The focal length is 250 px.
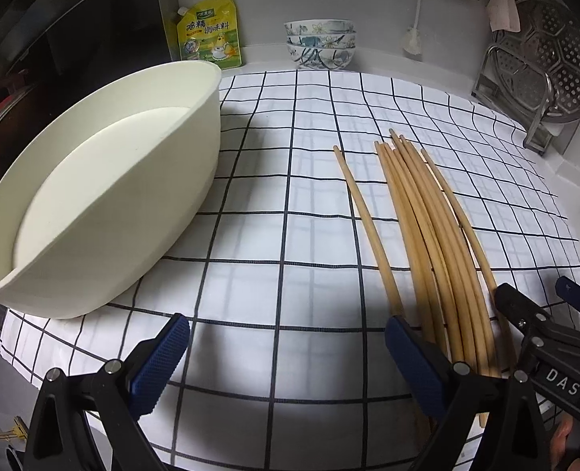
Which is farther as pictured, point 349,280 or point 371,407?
point 349,280

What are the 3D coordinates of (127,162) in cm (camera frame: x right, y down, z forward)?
(-15.0, -7.0, 18.3)

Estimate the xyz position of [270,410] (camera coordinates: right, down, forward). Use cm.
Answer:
(-0.9, 8.5, 9.7)

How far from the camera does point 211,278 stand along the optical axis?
5.56 inches

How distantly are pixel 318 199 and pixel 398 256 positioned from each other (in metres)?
0.070

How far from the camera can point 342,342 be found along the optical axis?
0.119m

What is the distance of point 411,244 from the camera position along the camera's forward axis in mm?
150

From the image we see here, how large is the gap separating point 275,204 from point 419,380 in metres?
0.143

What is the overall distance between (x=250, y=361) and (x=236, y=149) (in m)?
0.183

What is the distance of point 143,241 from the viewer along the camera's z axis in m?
0.114

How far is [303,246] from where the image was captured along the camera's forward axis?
15.4 centimetres

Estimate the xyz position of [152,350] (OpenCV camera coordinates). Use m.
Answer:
(-0.051, 0.042, 0.073)

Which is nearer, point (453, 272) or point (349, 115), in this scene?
point (453, 272)

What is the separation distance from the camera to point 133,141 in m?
0.205

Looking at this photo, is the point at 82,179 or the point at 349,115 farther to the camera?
the point at 349,115

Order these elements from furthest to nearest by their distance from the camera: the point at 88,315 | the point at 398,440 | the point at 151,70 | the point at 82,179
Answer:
the point at 151,70 → the point at 82,179 → the point at 88,315 → the point at 398,440

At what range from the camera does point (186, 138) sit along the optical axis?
0.360ft

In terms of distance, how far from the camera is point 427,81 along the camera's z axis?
15.73 inches

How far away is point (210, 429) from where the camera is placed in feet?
0.288

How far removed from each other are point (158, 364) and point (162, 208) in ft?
0.256

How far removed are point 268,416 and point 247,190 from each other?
153 millimetres

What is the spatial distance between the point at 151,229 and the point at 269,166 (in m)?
0.116

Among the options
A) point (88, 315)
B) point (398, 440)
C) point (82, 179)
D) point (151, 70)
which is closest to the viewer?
point (398, 440)
